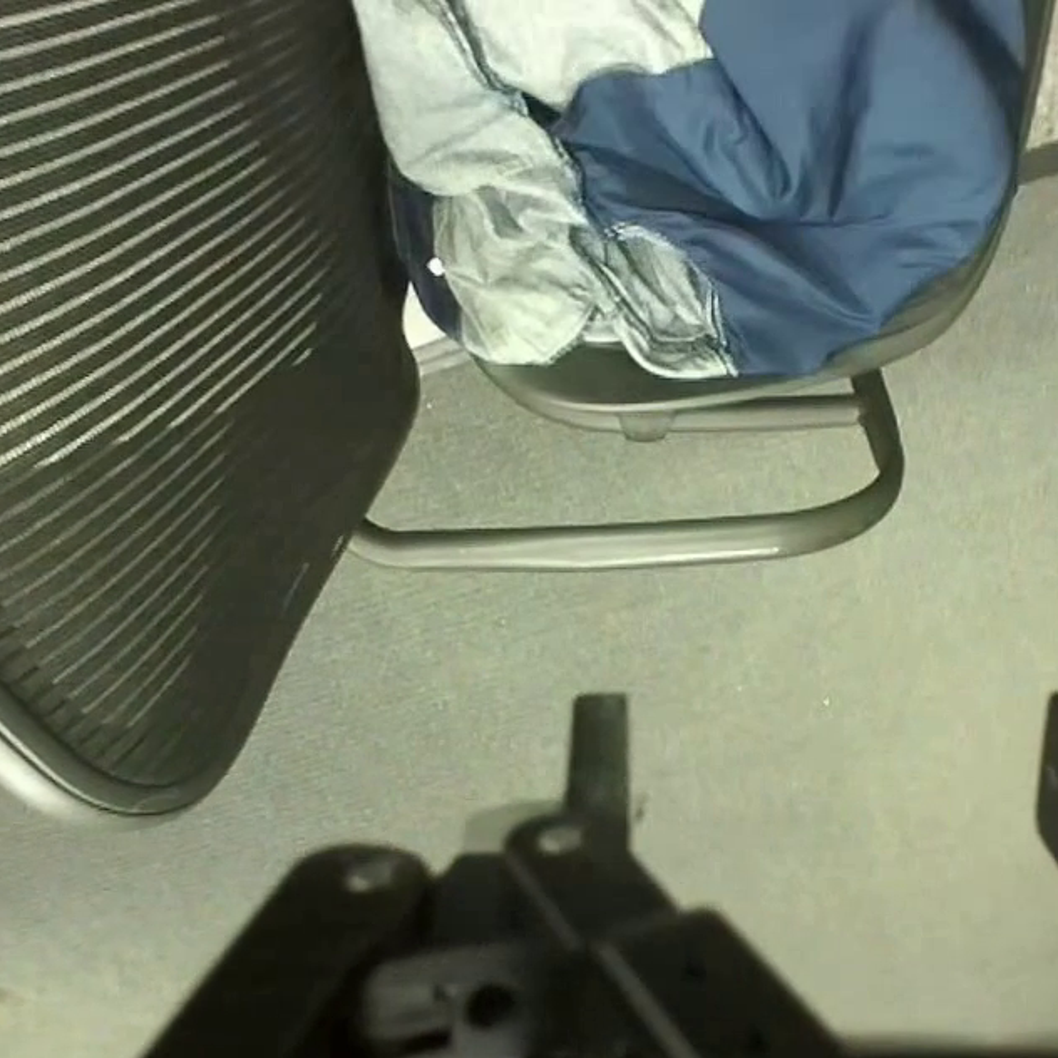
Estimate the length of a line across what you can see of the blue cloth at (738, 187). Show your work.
Real size ≈ 26.4 cm
Opposite edges: (581, 187), (1010, 187)
Apparent size = 1010 - 581 = 429 px
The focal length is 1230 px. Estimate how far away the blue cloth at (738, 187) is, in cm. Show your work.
Depth = focal length × real size / apparent size = 1230 × 26.4 / 429 = 75.7 cm
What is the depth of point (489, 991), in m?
0.116
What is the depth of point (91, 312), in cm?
51.4
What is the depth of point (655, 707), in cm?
170.6
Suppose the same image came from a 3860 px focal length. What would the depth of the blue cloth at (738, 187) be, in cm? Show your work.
Depth = focal length × real size / apparent size = 3860 × 26.4 / 429 = 237.5 cm
